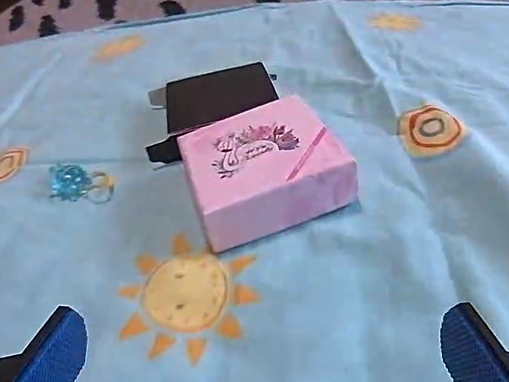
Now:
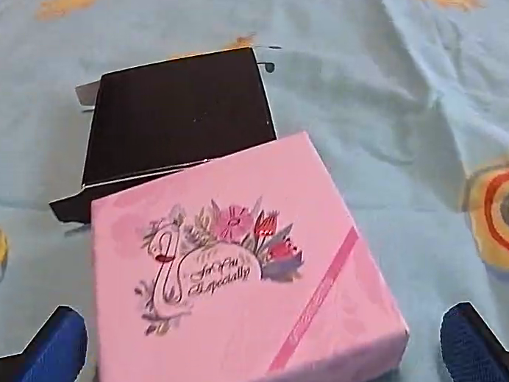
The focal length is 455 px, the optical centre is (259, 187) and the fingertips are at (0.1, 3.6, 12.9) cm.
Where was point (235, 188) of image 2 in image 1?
[260, 120]
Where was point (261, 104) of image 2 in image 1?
[270, 87]
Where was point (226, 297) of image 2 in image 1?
[262, 158]
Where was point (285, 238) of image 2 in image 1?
[289, 134]
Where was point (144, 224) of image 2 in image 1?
[212, 140]
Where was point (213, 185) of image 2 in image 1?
[248, 120]
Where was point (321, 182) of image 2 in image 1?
[306, 112]
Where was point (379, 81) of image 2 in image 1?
[343, 76]
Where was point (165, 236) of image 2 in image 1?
[225, 142]
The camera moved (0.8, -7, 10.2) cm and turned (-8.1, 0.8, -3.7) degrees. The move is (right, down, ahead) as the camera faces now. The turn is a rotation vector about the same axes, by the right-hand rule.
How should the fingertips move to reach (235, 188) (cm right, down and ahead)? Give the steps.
In image 1: (260, 120)
Lens distortion: small
Without the rotation = (260, 120) rotated by (8.1, -0.8, 3.7) degrees = (260, 52)
Parallax in y = 52 − 188 = -136 px
Pixels from centre = 52 − 187 = -135 px
Depth = (focal length × move down − pixels from centre × move ahead) / parallax = (455 × (-7) − (-135) × 10.2) / (-136) = (-3185 − (-1377)) / (-136) = -1808 / (-136) = 13.3 cm
Right of the camera = (x − centre x) × depth / focal length = (235 − 259) × 13.3 / 455 = -0.7 cm
Down from the camera = (y − centre y) × depth / focal length = (188 − 187) × 13.3 / 455 = 0.0 cm
From the fingertips = (right, down, depth) − fingertips = (-0.7, 0.0, 13.3) − (0.1, 3.6, 12.9) = (-0.8, -3.6, 0.4) cm
Would closing now pinch that exact spot? no
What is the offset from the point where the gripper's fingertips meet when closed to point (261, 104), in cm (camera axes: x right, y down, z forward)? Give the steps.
In image 1: (270, 87)
Lens distortion: small
Without the rotation = (270, 87) rotated by (8.1, -0.8, 3.7) degrees = (273, 18)
Parallax in y = 18 − 104 = -86 px
Pixels from centre = 18 − 187 = -169 px
Depth = (focal length × move down − pixels from centre × move ahead) / parallax = (455 × (-7) − (-169) × 10.2) / (-86) = (-3185 − (-1723.8)) / (-86) = -1461.2 / (-86) = 17.0 cm
Right of the camera = (x − centre x) × depth / focal length = (261 − 259) × 17.0 / 455 = 0.1 cm
Down from the camera = (y − centre y) × depth / focal length = (104 − 187) × 17.0 / 455 = -3.1 cm
From the fingertips = (right, down, depth) − fingertips = (0.1, -3.1, 17.0) − (0.1, 3.6, 12.9) = (0.0, -6.7, 4.1) cm
Would closing now pinch that exact spot? no
